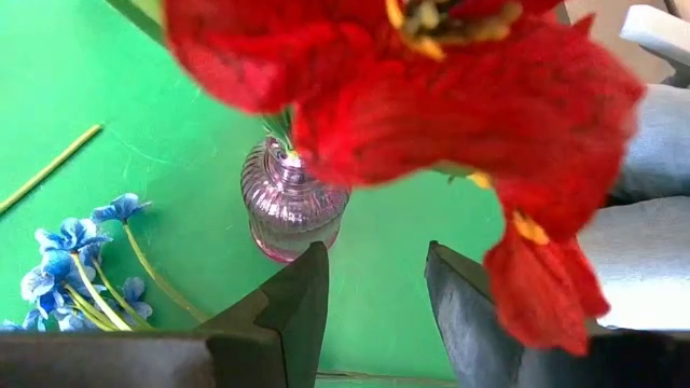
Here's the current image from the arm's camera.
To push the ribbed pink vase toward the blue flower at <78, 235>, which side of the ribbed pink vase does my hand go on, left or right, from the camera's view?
right
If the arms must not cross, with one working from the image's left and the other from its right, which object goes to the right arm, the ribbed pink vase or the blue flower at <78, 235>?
the ribbed pink vase
